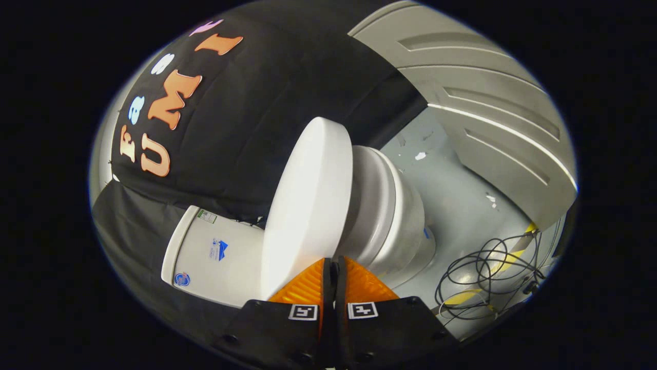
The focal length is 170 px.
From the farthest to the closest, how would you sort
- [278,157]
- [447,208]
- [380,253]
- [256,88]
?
[278,157] → [256,88] → [447,208] → [380,253]

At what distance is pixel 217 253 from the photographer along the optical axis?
0.391 metres

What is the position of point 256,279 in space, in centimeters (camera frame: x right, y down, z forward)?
(-23.1, 30.2, 40.0)

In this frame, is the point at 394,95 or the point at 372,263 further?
the point at 394,95

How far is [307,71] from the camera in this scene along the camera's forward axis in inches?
24.56

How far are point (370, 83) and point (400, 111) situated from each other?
0.270m

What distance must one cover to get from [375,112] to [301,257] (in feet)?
3.150

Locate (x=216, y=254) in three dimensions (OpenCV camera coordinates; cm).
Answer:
(-35.3, 21.7, 38.5)

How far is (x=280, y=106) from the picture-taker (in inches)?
28.88

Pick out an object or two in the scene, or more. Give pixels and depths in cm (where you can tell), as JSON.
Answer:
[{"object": "grey floor", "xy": [451, 205], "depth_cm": 47.4}, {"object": "black cloth wall", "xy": [246, 128], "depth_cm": 77.0}, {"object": "tank", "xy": [215, 252], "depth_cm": 38.9}, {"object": "toilet lid", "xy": [308, 205]}, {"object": "panelled grey wall", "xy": [487, 103]}]

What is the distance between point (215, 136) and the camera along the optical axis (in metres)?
0.740

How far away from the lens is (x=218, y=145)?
2.573ft

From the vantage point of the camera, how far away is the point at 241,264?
0.413m

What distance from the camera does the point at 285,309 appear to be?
0.063m

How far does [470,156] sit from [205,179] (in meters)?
1.376

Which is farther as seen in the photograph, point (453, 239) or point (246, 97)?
point (246, 97)

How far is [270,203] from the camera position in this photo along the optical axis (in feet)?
3.988

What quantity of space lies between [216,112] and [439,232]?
119.6cm
